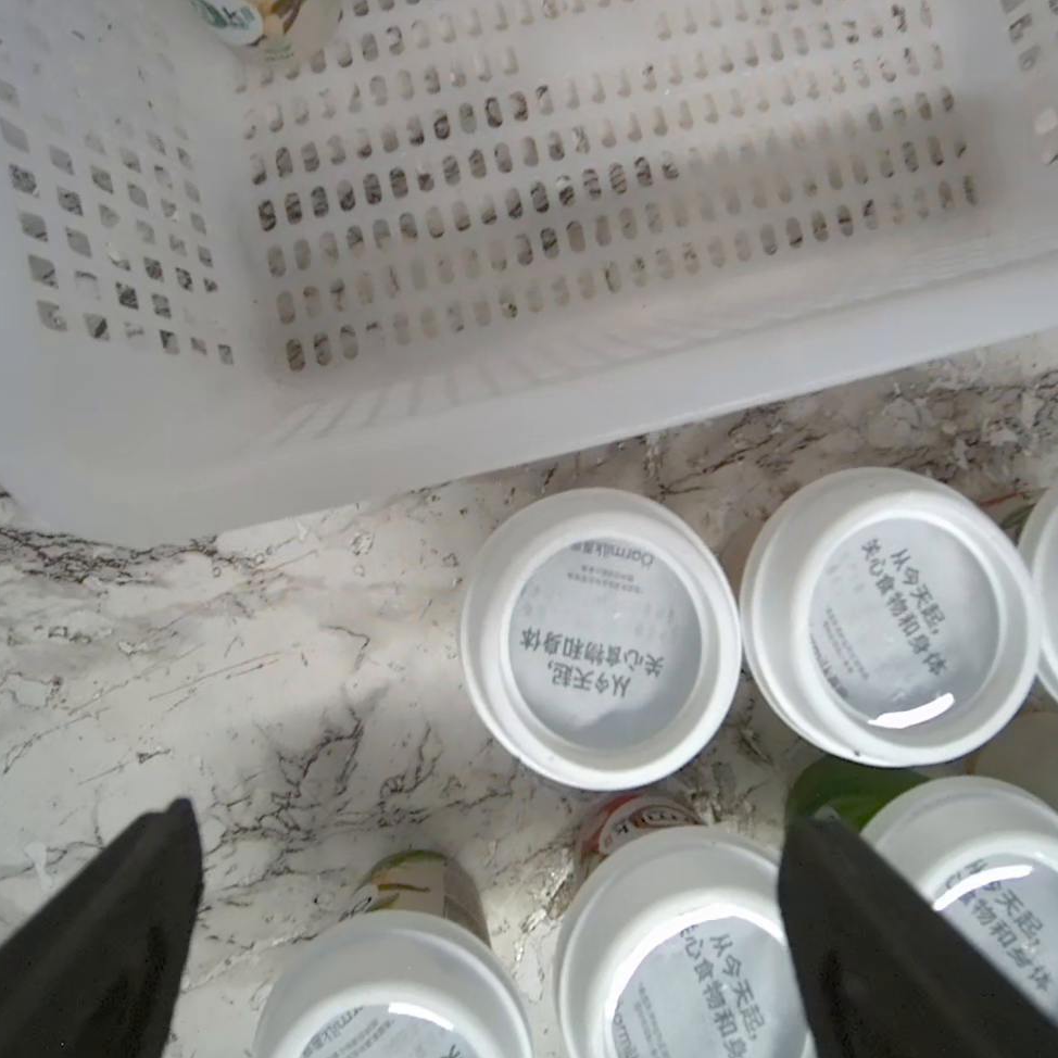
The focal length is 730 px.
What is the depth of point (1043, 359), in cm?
26.6
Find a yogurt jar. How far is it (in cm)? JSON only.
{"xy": [602, 634], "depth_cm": 18.9}
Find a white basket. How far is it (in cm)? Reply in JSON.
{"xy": [797, 83], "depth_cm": 26.5}
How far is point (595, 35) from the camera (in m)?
0.264
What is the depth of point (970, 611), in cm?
18.9
